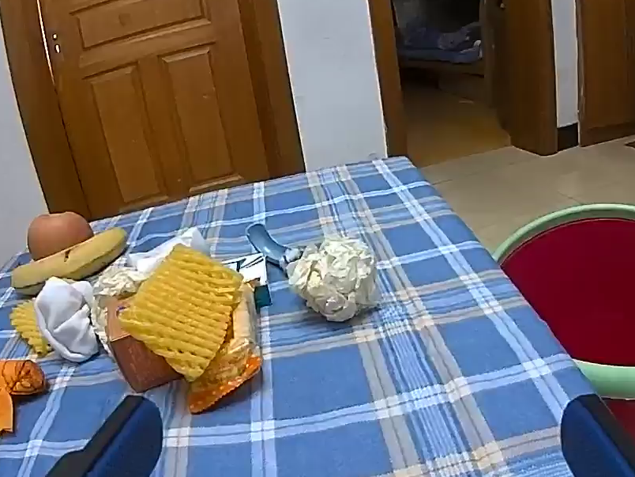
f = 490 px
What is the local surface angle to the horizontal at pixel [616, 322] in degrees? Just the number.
90
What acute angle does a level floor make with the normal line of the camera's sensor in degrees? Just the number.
25
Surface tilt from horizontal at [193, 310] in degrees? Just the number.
42
